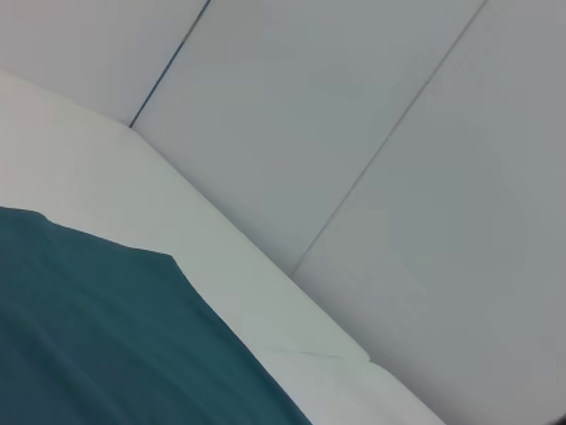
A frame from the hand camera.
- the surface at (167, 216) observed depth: 95.2 cm
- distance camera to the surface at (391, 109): 105.5 cm
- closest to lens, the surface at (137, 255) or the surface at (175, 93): the surface at (137, 255)
